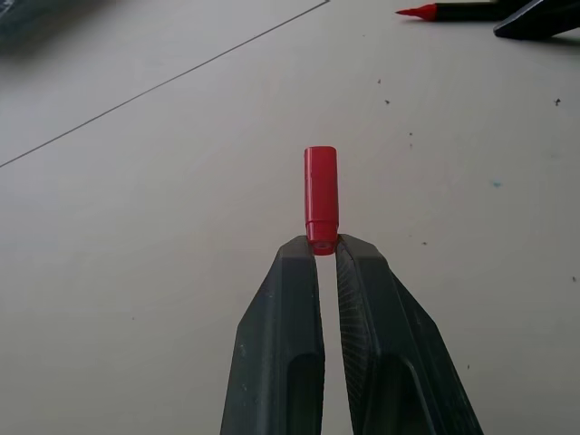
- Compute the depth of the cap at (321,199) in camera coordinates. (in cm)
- The depth is 10.1 cm.
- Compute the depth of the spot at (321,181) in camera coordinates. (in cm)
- The depth is 10.2 cm.
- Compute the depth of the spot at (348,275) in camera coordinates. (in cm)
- The depth is 7.9 cm.
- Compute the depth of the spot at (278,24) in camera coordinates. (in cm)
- The depth is 24.6 cm.
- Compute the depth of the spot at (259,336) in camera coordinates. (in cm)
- The depth is 6.3 cm.
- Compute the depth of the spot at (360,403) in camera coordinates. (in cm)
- The depth is 6.3 cm.
